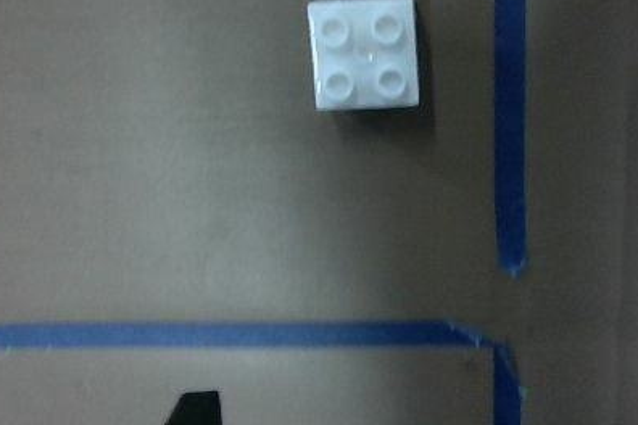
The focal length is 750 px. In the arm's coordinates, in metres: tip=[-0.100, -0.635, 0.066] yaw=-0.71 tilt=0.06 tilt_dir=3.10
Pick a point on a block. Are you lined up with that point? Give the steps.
Block: at (361, 36)
Where the gripper would land: (445, 259)
Offset right in the picture ≈ -0.026 m
Offset up in the picture ≈ 0.076 m
Picture right, in the arm's axes = (cos(yaw), sin(yaw)) = (cos(-0.71), sin(-0.71)) = (0.758, -0.652)
Picture up, in the arm's axes = (-sin(yaw), cos(yaw)) = (0.652, 0.758)
Move = offset right × picture right + offset up × picture up = -0.026 × (0.758, -0.652) + 0.076 × (0.652, 0.758) = (0.030, 0.075) m
Goal = tip + move = (-0.100, -0.635) + (0.030, 0.075) = (-0.070, -0.560) m
Length of the move = √(0.030² + 0.075²) = 0.081 m
Lined up (within 0.02 m)? 0.081 ≥ 0.02, so no
